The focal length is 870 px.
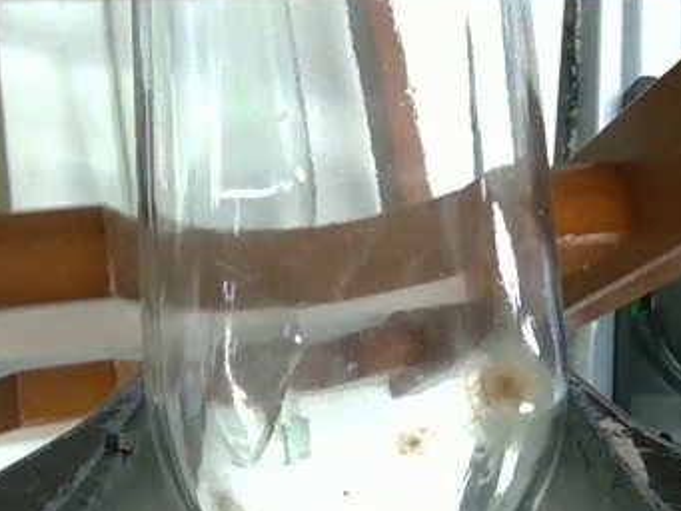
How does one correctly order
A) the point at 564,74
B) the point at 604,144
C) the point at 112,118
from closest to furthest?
1. the point at 604,144
2. the point at 112,118
3. the point at 564,74

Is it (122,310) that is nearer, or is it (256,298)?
(256,298)

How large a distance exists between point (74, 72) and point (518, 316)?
0.225m

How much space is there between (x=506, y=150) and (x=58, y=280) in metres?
0.068

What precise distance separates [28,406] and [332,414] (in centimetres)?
15.1

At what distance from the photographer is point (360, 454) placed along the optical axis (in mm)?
107

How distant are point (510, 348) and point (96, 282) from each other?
0.062 metres

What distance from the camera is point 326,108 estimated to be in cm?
11.1

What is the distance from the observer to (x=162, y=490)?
111 mm

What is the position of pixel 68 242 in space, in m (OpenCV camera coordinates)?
(-0.041, -0.002, 0.132)

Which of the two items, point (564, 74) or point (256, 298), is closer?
point (256, 298)

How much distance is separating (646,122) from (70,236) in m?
0.099

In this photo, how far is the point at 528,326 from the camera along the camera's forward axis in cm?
11.0

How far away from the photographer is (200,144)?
0.111 meters

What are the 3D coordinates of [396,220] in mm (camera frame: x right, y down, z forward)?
(7, -4, 109)

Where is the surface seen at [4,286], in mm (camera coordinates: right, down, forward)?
(-50, 5, 130)

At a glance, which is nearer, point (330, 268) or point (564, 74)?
point (330, 268)

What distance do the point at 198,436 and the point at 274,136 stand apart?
0.127 ft

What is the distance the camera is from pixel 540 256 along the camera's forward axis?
11.3cm

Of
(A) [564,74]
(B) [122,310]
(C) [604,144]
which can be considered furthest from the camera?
(A) [564,74]

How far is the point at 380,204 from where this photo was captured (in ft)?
0.359

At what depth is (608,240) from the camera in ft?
0.509

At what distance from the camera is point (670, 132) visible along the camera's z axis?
145 millimetres
